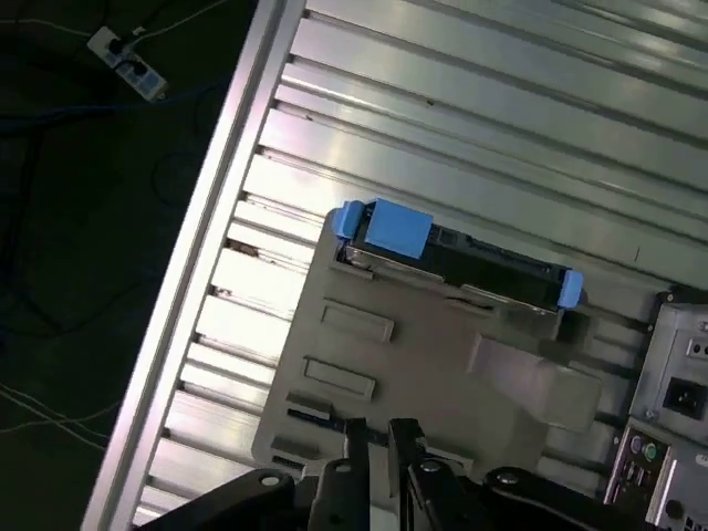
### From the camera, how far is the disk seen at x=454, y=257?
I'd say 19.8 centimeters.

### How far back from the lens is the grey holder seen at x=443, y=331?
It's about 34.3 centimeters away.

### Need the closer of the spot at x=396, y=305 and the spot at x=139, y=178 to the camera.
The spot at x=396, y=305, by the look of it.

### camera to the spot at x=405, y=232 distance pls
Close to 19.4 centimeters.

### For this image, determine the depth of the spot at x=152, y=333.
The depth is 35.0 centimeters.

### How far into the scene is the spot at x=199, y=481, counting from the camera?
Around 34.7 centimeters.

